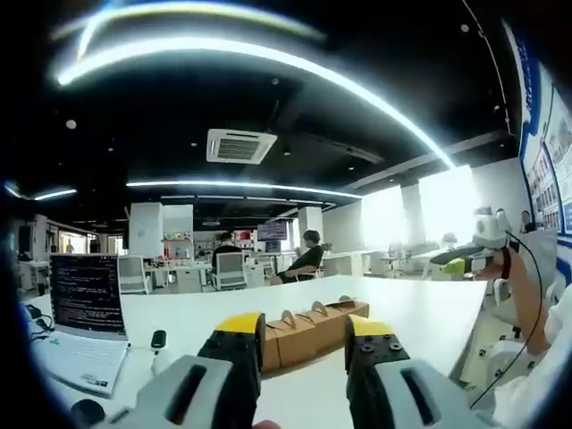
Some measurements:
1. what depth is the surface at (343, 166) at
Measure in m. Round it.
4.0 metres
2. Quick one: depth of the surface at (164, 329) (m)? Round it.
0.4 metres
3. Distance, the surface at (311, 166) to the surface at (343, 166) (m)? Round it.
0.8 metres
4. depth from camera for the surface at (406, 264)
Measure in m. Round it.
4.1 metres
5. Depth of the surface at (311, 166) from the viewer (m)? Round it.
3.9 metres
